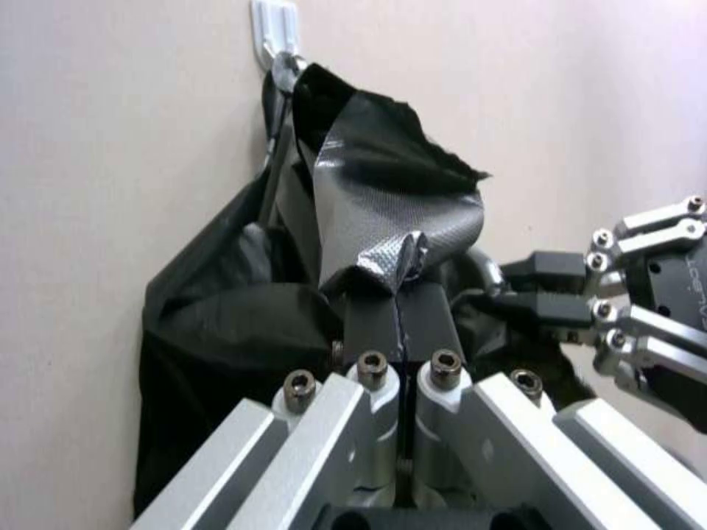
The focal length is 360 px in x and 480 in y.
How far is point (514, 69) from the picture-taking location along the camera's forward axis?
0.507m

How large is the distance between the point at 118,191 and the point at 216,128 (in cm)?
7.8

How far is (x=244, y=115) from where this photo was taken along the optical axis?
0.296m

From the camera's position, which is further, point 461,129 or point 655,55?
point 655,55

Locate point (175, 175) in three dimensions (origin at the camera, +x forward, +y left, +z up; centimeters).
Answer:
(26.8, 13.3, 5.1)

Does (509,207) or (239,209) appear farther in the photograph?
(509,207)

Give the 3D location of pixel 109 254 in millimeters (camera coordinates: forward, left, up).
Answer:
(245, 168, 6)

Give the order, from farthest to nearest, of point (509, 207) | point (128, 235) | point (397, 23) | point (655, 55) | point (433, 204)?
point (655, 55)
point (509, 207)
point (397, 23)
point (128, 235)
point (433, 204)

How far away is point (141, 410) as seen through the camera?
24.8 cm

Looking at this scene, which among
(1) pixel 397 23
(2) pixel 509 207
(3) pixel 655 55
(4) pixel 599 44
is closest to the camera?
(1) pixel 397 23

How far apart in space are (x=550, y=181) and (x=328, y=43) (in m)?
0.397

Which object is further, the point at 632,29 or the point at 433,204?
the point at 632,29

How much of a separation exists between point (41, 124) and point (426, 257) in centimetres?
25.2

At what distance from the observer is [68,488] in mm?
232

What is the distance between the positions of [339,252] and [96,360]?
0.672ft

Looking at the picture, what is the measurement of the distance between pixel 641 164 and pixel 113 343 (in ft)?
3.092

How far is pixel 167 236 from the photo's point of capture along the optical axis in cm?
26.4

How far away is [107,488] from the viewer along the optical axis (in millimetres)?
243

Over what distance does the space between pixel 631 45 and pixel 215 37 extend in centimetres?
84.1

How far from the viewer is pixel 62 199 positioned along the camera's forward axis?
232 mm

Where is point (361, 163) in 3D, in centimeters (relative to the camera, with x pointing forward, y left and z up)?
(15.3, -0.4, 3.2)

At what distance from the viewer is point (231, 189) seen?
289 mm

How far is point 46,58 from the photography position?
22.8 cm
